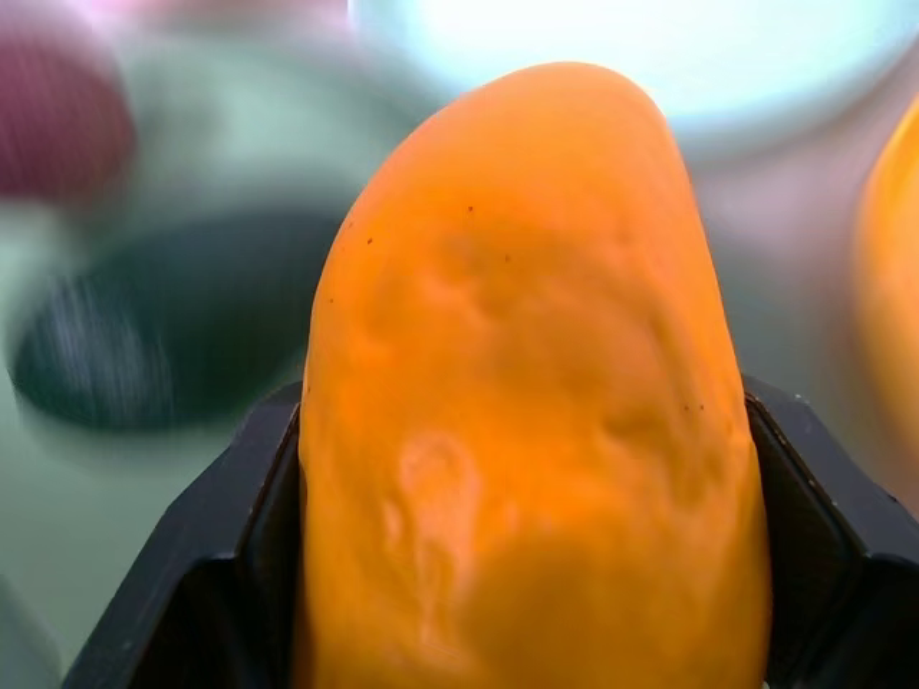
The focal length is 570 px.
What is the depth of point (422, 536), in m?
0.056
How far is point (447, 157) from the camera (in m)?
0.067
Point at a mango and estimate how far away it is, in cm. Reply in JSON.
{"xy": [532, 401], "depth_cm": 5.8}
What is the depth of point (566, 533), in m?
0.055
